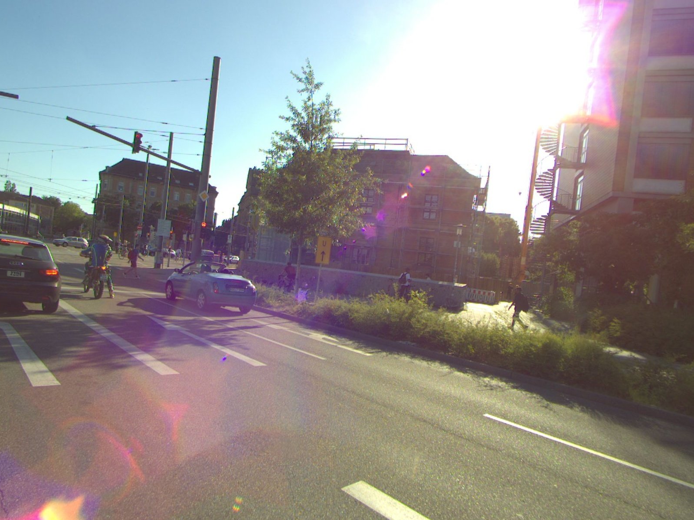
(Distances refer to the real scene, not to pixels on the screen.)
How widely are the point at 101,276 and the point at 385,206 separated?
33.2 meters

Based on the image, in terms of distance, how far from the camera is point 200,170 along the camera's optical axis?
67.1 feet

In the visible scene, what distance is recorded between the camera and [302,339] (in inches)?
379

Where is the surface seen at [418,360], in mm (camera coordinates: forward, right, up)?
(9123, 1512, -2048)

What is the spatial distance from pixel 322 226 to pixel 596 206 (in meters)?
24.4

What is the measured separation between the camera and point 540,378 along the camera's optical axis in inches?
327

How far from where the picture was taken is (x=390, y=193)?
42236 mm

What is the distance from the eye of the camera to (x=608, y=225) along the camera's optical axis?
80.4 feet

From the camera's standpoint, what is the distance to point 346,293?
2513 cm

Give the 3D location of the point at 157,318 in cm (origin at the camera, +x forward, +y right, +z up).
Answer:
(986, -450, -132)

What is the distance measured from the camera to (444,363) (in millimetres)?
9000

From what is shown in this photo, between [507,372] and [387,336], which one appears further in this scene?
[387,336]

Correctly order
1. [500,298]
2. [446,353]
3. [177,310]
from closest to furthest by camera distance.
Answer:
[446,353], [177,310], [500,298]

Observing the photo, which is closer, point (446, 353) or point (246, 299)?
point (446, 353)

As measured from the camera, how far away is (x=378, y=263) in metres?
42.2

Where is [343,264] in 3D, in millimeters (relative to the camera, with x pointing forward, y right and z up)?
(39884, -340, -412)

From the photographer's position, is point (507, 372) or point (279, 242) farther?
point (279, 242)

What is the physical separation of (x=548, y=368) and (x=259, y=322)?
708 cm

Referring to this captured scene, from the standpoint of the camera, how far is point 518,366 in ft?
28.4

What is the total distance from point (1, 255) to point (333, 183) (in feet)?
30.9

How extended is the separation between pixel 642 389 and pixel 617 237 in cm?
1889

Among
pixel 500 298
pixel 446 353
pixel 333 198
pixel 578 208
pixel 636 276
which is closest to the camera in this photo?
pixel 446 353

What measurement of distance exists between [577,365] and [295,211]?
29.8ft
